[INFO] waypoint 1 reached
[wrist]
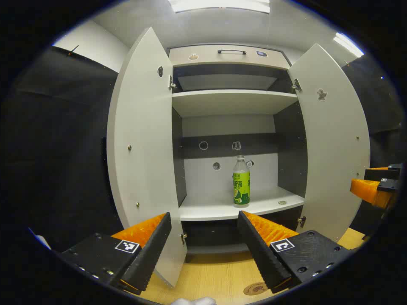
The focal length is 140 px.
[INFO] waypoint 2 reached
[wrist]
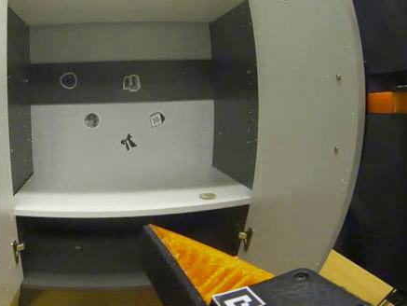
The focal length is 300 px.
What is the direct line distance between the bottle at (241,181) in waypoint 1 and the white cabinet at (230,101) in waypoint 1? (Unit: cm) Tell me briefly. Estimated: 32.5 cm.
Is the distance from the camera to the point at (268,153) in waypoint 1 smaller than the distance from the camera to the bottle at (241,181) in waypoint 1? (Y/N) N
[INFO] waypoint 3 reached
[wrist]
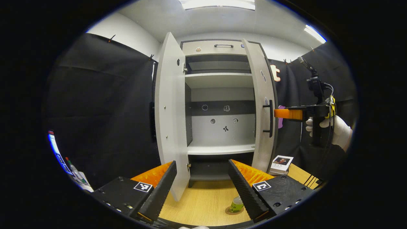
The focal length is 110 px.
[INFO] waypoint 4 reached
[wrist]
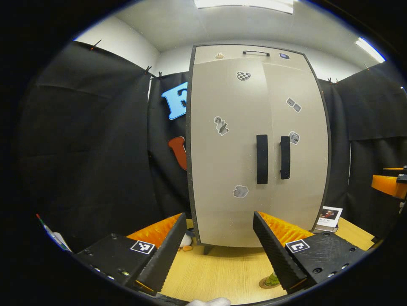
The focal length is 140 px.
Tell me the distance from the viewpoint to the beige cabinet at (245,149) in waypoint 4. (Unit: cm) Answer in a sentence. The depth is 38.1 cm.
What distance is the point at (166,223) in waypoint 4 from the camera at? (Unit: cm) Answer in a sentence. That's 12.2 cm.
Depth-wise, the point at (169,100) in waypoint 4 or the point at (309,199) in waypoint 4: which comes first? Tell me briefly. Going with the point at (309,199) in waypoint 4.
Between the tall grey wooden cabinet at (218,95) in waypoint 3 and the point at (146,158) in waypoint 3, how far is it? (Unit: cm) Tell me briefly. Just about 100.6 cm.
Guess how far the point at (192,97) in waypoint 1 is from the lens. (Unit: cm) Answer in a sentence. The point at (192,97) in waypoint 1 sits about 41.7 cm away.
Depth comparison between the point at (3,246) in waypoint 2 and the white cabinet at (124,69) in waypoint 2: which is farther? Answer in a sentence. The white cabinet at (124,69) in waypoint 2 is further away.
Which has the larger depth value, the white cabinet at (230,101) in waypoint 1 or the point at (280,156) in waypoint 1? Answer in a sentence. The point at (280,156) in waypoint 1 is deeper.
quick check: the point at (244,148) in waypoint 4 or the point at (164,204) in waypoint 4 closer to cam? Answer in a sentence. It's the point at (244,148) in waypoint 4.
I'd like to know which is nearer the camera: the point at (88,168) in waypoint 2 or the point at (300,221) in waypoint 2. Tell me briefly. Should be the point at (300,221) in waypoint 2.
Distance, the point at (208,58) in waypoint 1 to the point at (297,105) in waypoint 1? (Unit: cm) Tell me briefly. Looks like 39.1 cm.
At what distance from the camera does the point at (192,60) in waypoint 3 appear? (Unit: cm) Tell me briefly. About 56.7 cm.
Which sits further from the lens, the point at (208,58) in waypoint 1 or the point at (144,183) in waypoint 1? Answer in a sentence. It would be the point at (208,58) in waypoint 1.
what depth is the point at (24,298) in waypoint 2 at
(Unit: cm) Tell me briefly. Roughly 57.7 cm.
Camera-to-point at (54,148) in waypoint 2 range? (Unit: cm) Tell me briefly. About 68.7 cm from the camera.
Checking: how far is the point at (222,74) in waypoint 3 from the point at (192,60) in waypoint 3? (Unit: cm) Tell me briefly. Looks like 23.1 cm.
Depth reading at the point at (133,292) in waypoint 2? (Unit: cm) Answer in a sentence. The camera is 72.9 cm from the point at (133,292) in waypoint 2.
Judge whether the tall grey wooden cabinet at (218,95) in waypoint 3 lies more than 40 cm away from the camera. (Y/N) Y
